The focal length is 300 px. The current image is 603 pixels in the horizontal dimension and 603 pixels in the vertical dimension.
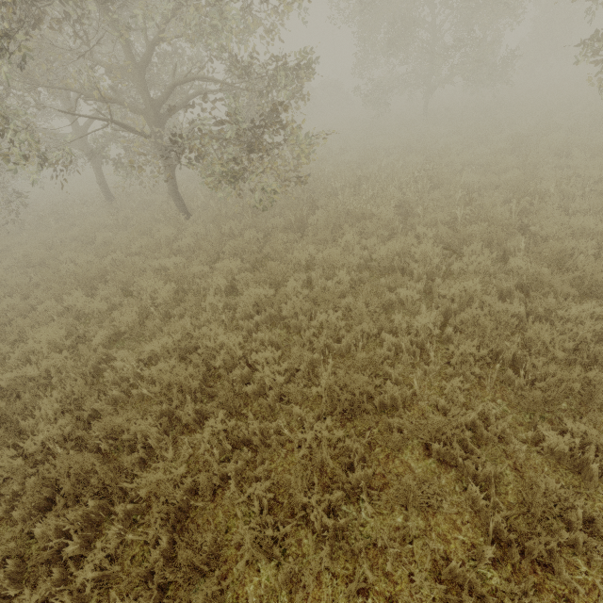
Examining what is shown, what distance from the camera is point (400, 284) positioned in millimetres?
5762

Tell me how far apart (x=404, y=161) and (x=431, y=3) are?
10528mm

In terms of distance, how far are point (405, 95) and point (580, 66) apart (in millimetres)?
13238

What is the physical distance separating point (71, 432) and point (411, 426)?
4755 mm

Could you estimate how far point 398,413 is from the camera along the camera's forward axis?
12.5ft

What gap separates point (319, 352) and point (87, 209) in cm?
1454

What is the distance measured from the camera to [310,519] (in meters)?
3.01

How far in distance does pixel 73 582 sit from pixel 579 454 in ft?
16.6

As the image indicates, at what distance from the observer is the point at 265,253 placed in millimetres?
8406

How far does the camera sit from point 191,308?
6191 millimetres

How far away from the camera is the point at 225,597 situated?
2.82 m

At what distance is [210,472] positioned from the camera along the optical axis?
11.8 feet

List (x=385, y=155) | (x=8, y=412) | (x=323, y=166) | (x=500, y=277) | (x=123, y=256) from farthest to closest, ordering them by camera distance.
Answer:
(x=385, y=155) → (x=323, y=166) → (x=123, y=256) → (x=500, y=277) → (x=8, y=412)

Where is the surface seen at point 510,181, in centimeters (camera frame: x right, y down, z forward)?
(542, -312, 782)

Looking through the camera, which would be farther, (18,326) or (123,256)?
(123,256)

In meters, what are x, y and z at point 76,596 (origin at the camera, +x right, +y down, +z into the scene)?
(-2.13, 2.81, 2.86)

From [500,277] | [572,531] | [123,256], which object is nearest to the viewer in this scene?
[572,531]

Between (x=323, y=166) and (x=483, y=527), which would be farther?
(x=323, y=166)

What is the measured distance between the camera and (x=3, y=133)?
5887 millimetres

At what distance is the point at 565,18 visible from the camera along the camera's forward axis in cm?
2066

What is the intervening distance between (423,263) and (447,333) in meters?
2.01

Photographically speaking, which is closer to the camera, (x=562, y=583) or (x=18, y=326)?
(x=562, y=583)

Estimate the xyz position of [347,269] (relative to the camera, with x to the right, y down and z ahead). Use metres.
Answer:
(1.02, -0.71, 6.74)
